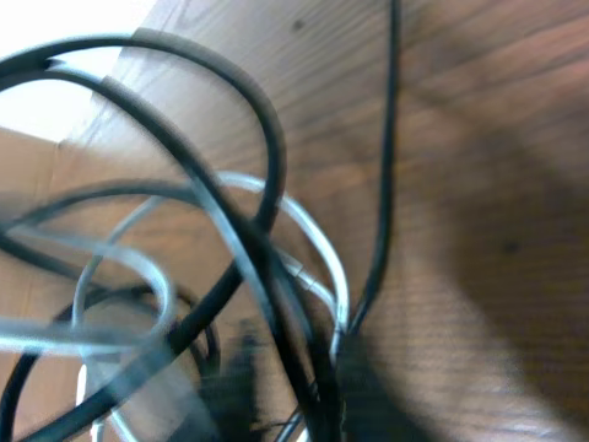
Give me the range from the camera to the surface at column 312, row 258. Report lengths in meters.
~0.194 meters.
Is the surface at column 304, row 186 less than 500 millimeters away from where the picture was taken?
Yep.
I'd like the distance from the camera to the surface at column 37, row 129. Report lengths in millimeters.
~813 millimeters.
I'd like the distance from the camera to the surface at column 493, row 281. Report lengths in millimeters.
~129 millimeters.
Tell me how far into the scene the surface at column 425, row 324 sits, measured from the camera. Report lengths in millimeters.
~144 millimeters.
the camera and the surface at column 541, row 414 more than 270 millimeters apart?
Nope.
